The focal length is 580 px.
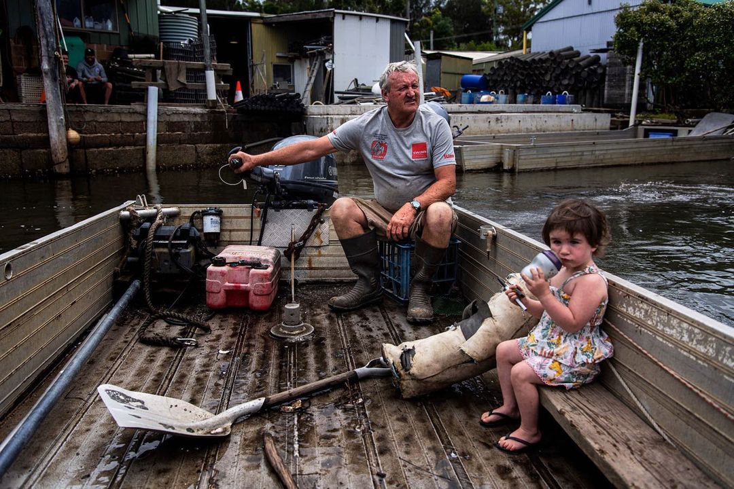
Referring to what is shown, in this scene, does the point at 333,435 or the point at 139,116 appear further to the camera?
the point at 139,116

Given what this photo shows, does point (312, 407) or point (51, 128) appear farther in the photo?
point (51, 128)

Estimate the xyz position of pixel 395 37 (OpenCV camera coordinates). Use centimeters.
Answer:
(115, -850, 2373)

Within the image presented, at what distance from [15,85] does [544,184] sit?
40.9ft

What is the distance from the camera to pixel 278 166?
4.30m

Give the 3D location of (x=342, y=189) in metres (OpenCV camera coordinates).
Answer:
(-0.49, -1.11, 11.72)

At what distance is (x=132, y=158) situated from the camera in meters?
13.7

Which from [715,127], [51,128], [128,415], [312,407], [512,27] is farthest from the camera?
[512,27]

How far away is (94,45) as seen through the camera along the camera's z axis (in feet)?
52.0

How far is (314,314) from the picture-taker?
3.77m

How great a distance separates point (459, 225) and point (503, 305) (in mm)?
1566

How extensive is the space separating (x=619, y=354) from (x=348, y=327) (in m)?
1.74

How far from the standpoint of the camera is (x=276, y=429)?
2.37 meters

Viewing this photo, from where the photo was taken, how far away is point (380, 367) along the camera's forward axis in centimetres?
286

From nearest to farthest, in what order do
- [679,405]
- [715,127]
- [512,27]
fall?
[679,405]
[715,127]
[512,27]

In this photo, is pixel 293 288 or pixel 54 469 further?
pixel 293 288

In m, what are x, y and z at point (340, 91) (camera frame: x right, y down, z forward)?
(-1.01, -5.76, 21.78)

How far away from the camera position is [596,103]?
24.5m

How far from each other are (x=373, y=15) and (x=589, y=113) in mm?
8940

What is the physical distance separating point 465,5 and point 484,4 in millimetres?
6596

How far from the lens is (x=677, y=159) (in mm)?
15648

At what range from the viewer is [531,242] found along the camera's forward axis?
2.82 metres

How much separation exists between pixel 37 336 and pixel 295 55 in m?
22.4
